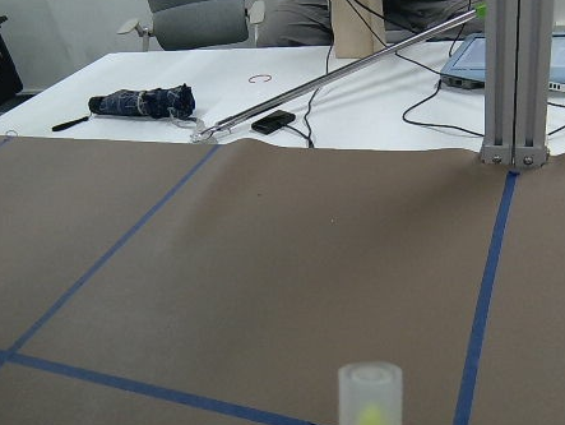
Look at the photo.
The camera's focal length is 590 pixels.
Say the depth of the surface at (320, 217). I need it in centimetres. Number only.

63.5

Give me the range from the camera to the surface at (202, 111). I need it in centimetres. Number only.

122.4

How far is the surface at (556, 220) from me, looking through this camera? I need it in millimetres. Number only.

551

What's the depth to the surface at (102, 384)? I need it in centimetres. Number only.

49.4

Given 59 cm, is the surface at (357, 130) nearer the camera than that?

no

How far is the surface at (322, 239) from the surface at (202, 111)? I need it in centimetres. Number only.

69.6

